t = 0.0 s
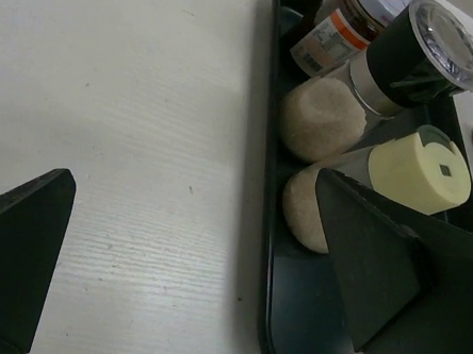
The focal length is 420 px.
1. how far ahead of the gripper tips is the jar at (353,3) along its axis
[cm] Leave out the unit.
18.9
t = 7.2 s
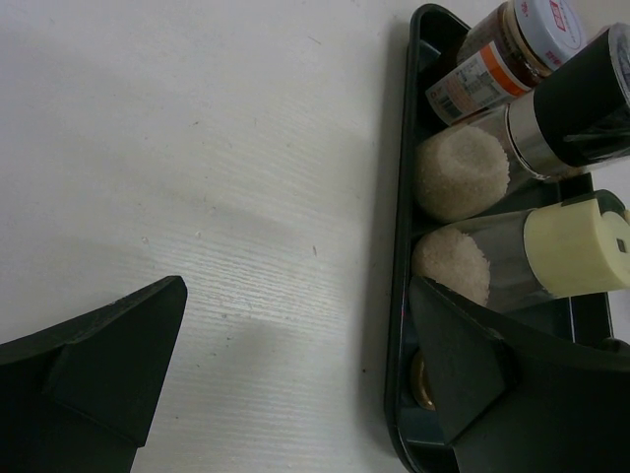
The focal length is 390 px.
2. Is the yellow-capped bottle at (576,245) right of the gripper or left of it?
right
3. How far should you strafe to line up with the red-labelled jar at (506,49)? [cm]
13.2 to the right
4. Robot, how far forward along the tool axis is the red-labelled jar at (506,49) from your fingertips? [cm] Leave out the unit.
16.8
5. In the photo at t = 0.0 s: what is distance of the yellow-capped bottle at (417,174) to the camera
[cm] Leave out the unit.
21.8
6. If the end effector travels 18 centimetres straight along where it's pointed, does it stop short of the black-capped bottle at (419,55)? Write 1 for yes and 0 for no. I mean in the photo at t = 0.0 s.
0
